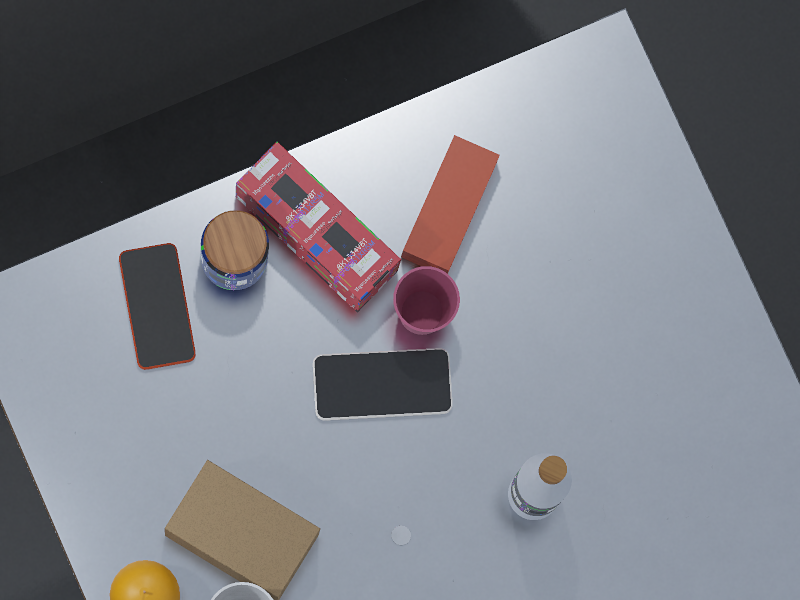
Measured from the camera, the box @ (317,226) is 13 ft away.
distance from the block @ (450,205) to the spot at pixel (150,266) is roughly 1 ft
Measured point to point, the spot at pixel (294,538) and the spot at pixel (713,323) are 2 ft apart.
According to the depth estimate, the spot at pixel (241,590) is 13 ft from the camera.
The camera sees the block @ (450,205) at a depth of 13 ft.
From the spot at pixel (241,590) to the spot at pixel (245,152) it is 4 ft.
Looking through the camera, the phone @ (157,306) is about 13 ft away.
